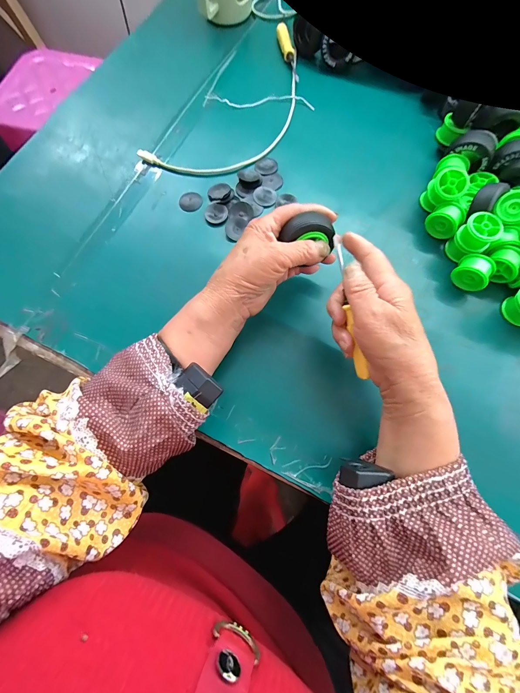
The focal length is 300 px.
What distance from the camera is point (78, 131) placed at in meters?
0.39

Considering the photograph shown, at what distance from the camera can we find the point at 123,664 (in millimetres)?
145

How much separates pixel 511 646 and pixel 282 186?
435 mm

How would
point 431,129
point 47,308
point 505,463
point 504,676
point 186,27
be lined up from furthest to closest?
1. point 186,27
2. point 431,129
3. point 47,308
4. point 505,463
5. point 504,676

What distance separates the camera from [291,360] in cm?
30.9

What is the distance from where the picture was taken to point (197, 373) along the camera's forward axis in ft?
0.71

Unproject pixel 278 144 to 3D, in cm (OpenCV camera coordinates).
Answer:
(2.4, -26.1, 38.2)

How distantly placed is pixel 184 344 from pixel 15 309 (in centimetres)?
21.0

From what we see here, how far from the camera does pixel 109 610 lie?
0.548ft

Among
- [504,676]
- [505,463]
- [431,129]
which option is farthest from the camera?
[431,129]

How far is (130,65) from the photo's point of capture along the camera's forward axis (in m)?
0.40

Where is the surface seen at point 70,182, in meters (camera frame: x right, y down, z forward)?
(-0.231, -0.200, 0.361)

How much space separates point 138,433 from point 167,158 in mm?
349

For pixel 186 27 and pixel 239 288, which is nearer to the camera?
pixel 239 288

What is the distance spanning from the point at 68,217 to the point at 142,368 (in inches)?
9.63

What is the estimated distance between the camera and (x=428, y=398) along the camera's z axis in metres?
0.20

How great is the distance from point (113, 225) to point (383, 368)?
0.33m

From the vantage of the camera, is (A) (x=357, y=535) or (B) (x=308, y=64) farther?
(B) (x=308, y=64)

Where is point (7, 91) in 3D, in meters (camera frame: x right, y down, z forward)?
(-0.603, -0.609, 0.706)

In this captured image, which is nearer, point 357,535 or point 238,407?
point 357,535

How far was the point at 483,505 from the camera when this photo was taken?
0.19 metres

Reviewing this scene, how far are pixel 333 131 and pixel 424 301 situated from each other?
26.4cm

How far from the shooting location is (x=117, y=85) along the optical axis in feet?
1.30
